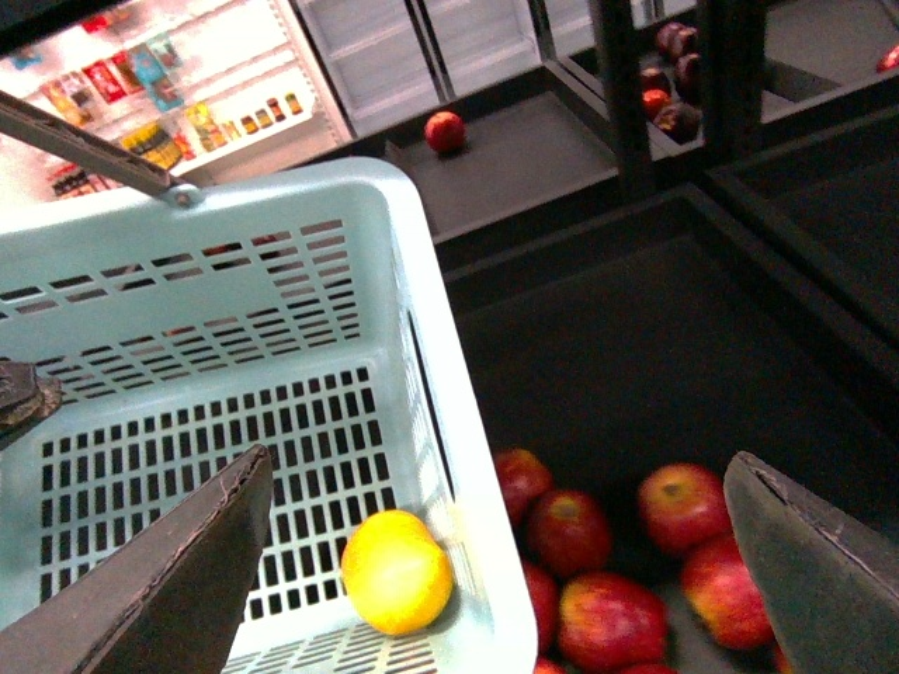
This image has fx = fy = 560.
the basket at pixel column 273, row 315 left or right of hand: Left
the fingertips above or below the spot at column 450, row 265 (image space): Below
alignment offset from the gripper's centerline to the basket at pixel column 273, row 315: 0.135m to the left / 0.113m down
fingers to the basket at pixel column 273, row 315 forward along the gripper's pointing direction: 0.280m
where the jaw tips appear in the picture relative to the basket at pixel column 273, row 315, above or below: Below
